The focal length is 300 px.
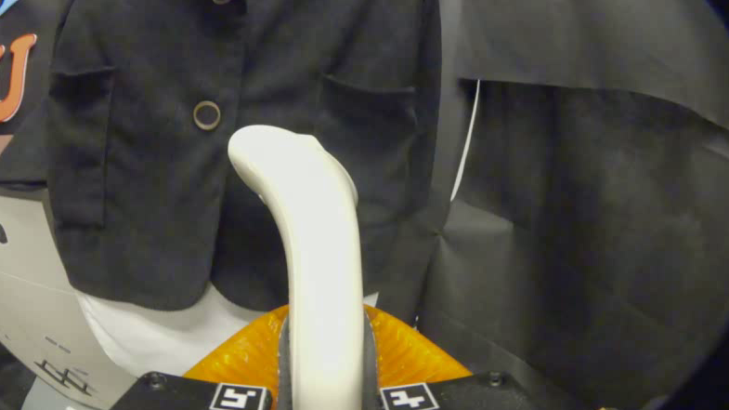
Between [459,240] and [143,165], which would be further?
[459,240]

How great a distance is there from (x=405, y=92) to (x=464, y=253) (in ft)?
2.60

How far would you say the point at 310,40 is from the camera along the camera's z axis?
8.16 inches

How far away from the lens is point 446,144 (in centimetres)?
84.4

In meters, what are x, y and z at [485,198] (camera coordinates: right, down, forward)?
(0.359, -0.018, 0.838)

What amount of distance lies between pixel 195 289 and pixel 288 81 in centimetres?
22.1

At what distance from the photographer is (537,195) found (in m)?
0.66

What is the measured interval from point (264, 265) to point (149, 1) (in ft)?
0.96

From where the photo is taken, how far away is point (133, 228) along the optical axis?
19.7 centimetres

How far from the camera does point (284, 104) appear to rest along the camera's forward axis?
0.21m

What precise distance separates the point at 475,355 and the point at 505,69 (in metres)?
1.01

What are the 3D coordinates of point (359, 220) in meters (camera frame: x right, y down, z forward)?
(-0.004, 0.016, 0.272)

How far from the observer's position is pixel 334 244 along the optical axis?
0.12 meters

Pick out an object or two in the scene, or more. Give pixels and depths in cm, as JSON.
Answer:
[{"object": "black jacket", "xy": [248, 91], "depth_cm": 20.1}, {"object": "white garment steamer", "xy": [309, 257], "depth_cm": 11.6}]

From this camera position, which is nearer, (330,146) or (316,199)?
(316,199)

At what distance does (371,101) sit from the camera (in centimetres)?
23.7

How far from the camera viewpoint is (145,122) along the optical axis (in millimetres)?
178

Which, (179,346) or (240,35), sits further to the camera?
(179,346)
